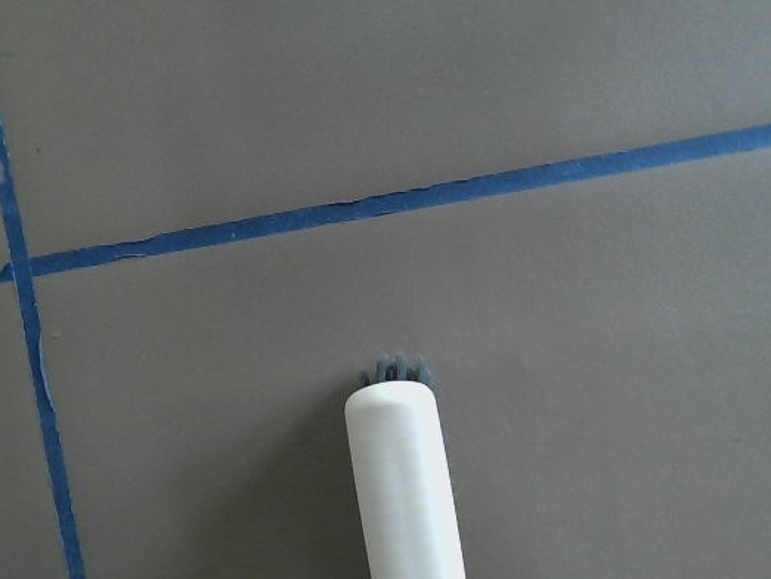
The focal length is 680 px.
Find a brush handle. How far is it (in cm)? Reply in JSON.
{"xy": [396, 445], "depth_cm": 28.2}
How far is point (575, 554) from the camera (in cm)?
33.8
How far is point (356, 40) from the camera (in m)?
0.328
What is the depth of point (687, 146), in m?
0.318
